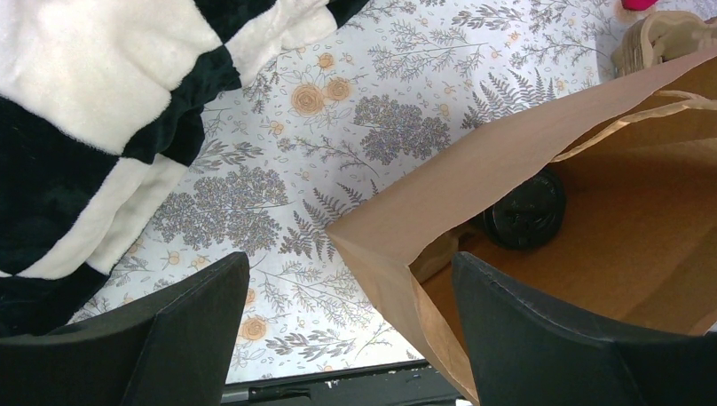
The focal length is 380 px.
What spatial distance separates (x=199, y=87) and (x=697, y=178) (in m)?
0.426

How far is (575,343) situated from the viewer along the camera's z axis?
0.216 ft

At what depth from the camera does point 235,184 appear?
1.484ft

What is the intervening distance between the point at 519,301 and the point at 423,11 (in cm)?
50.2

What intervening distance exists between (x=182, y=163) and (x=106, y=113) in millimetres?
131

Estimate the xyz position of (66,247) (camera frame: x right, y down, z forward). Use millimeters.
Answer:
(-271, 41, 350)

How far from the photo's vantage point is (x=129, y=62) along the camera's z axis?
29.3 cm

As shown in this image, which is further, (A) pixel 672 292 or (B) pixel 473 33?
(B) pixel 473 33

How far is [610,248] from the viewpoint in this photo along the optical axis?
279 millimetres

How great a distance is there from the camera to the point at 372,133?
19.17 inches

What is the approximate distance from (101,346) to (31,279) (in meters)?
0.399

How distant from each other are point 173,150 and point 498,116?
1.355 feet

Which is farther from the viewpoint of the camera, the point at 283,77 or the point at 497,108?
the point at 497,108

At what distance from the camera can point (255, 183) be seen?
1.498ft

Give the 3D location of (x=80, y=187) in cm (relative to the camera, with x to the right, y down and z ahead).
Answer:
(-23.6, -1.3, 32.0)

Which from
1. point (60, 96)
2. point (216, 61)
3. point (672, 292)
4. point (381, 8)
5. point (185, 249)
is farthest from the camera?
point (381, 8)

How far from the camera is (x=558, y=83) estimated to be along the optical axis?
0.541 meters

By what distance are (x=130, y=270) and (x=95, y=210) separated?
4.21 inches

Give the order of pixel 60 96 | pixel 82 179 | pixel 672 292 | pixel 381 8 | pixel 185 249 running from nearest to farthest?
pixel 672 292 → pixel 60 96 → pixel 82 179 → pixel 185 249 → pixel 381 8

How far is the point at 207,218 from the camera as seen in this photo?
0.445 m

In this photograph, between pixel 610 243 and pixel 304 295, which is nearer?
pixel 610 243

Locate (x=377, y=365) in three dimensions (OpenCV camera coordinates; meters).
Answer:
(0.024, 0.204, 0.475)

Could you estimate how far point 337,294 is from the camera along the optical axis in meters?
0.470
